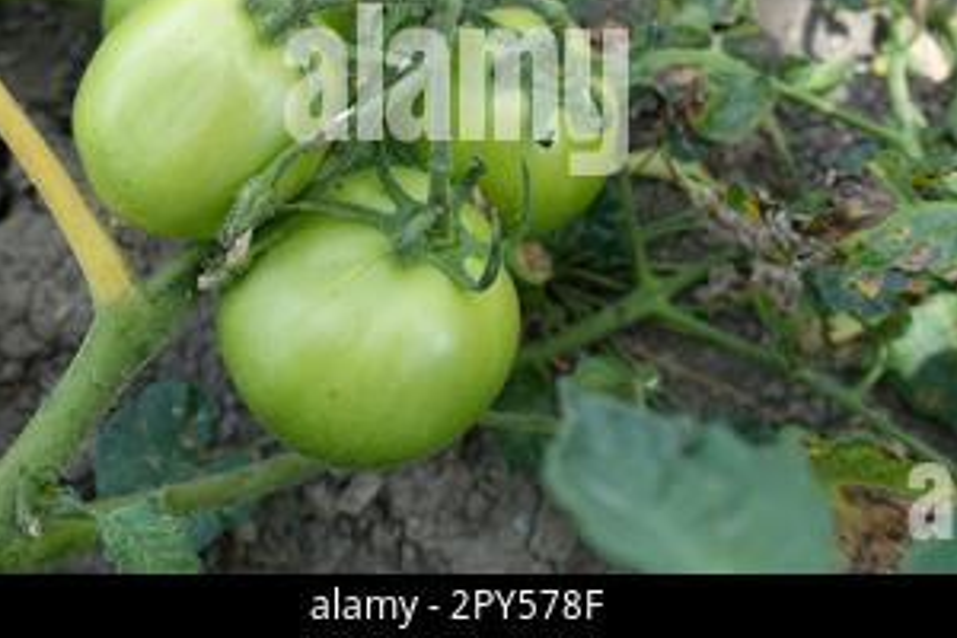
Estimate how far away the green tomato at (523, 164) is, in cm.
50.7
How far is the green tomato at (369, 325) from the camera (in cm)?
47.2
